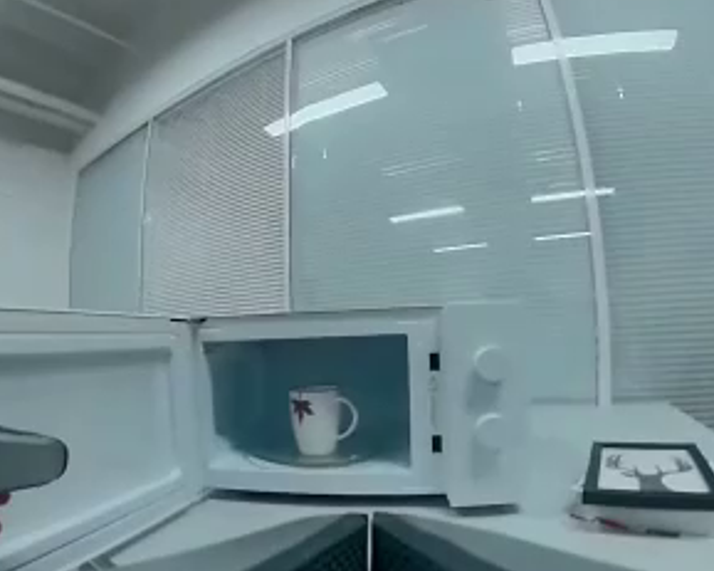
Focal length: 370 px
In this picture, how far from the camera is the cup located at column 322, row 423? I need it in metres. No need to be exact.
0.50 metres

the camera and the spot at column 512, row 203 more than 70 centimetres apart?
Yes

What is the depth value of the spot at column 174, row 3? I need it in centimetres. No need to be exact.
224 centimetres

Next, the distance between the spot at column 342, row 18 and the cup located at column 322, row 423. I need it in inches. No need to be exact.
67 inches

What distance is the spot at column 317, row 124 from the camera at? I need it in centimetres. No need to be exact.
149 centimetres

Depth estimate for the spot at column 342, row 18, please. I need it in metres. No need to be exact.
1.51 metres

